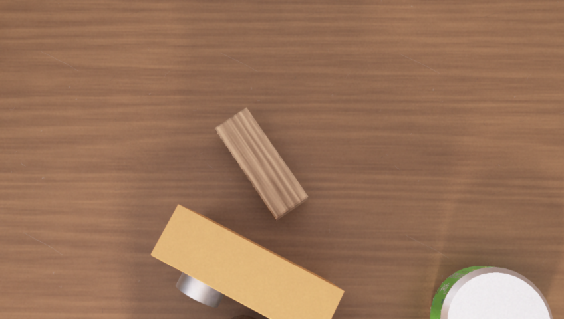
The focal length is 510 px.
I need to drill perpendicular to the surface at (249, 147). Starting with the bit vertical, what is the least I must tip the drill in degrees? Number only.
0
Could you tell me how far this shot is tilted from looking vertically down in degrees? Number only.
10
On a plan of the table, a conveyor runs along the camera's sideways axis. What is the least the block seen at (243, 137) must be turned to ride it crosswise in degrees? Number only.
34
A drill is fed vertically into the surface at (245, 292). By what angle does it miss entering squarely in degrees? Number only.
0
